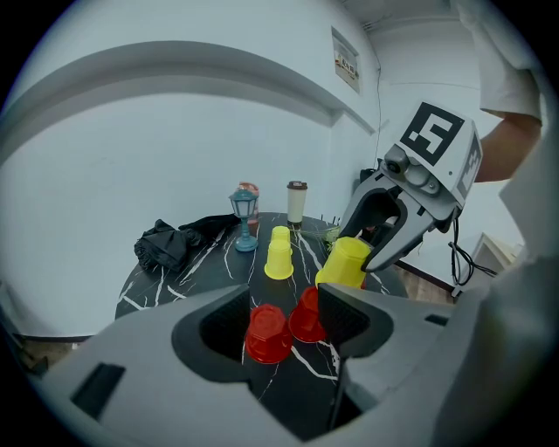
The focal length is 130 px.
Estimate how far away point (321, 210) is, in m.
1.192
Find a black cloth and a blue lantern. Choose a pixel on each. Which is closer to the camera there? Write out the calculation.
Black cloth: at (162, 245), depth ~ 27.0 cm
Blue lantern: at (243, 201), depth ~ 33.9 cm
Depths: 27.0 < 33.9
Answer: black cloth
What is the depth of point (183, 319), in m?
0.041
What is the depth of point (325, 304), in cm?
7.7
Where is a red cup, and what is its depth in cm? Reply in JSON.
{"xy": [263, 339], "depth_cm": 11.6}
